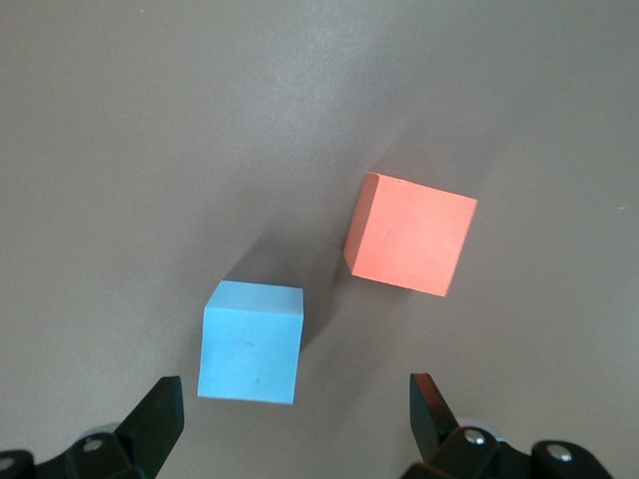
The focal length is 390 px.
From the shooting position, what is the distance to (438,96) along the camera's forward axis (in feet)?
0.883

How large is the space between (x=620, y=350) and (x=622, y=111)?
19.3 cm

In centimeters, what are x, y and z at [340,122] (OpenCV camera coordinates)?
(1.3, -8.3, 26.9)

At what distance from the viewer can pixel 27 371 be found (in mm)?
291

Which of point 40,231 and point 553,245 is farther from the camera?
point 553,245

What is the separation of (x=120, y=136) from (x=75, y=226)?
7.2 cm

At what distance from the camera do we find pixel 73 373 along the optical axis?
293mm

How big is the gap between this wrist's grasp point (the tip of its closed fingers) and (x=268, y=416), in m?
0.172

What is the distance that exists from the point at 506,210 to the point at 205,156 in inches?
8.80

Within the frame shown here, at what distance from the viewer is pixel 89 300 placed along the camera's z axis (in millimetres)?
283

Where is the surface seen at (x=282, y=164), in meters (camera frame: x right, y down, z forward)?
(-0.028, -0.054, 0.272)

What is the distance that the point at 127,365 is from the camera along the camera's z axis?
295 millimetres

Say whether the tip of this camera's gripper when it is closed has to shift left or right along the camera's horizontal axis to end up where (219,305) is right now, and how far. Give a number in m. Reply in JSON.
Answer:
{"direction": "left", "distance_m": 0.052}

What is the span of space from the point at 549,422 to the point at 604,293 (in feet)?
0.394

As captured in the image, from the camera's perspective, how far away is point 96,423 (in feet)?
0.994

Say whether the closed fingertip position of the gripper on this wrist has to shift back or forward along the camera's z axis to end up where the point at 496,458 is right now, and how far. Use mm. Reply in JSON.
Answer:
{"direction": "back", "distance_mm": 67}

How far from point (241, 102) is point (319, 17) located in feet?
0.251

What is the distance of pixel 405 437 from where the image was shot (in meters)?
0.323

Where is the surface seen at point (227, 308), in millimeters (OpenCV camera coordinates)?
(-57, 41, 233)

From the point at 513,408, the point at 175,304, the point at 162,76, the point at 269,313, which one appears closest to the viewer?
the point at 269,313

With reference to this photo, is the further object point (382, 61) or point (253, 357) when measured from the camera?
point (382, 61)

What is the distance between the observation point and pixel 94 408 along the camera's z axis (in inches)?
11.83

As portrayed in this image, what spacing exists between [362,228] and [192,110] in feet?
0.463

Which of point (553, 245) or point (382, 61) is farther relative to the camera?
point (553, 245)

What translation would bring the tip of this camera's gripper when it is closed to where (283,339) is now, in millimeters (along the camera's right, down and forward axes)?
(-13, 1, 74)

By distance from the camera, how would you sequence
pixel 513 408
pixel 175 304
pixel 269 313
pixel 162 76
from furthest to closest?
pixel 513 408 → pixel 175 304 → pixel 162 76 → pixel 269 313

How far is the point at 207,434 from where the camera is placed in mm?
311
